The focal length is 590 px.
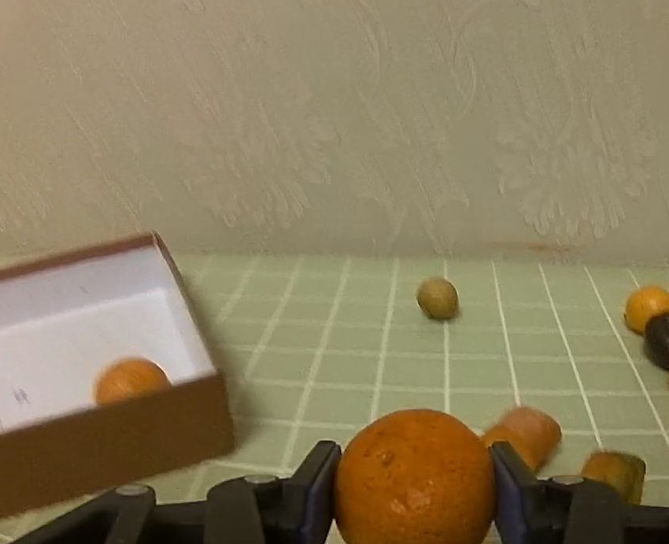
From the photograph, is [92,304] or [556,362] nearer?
[556,362]

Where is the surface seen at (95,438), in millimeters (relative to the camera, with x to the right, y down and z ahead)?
(-106, 70, 233)

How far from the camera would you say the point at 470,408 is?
29.0cm

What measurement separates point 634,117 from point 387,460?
0.41 meters

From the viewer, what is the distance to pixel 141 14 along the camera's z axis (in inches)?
17.66

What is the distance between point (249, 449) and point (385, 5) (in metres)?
0.33

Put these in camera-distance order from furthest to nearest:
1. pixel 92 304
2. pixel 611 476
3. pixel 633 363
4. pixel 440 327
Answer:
pixel 92 304
pixel 440 327
pixel 633 363
pixel 611 476

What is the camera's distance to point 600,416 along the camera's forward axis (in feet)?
0.90

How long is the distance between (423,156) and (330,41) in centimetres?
11.8

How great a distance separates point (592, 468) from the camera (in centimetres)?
20.6

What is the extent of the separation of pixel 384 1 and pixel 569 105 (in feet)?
0.55

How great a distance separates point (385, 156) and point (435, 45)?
0.10 metres

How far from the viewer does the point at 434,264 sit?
45.4 cm

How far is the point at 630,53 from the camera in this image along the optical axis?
0.40 m

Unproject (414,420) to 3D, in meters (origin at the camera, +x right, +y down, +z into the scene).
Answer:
(0.019, 0.035, 0.135)

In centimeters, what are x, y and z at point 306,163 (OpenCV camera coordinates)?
(-2.4, -8.9, 47.9)

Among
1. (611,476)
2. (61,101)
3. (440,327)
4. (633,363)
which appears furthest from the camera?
(61,101)

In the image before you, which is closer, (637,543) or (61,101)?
(637,543)

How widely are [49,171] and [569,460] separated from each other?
50.6 centimetres

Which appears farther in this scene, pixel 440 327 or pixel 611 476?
pixel 440 327

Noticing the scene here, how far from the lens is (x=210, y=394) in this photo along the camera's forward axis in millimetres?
251

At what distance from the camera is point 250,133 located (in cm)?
47.6

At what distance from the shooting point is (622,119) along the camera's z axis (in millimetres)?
419
